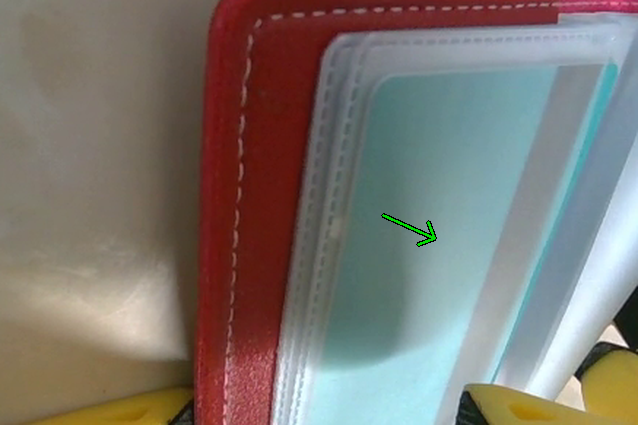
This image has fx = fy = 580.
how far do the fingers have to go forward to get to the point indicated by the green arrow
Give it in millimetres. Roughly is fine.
Roughly 8 millimetres
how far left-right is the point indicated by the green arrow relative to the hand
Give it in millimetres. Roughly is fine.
16 millimetres to the right
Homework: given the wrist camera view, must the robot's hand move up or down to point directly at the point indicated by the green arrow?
Up
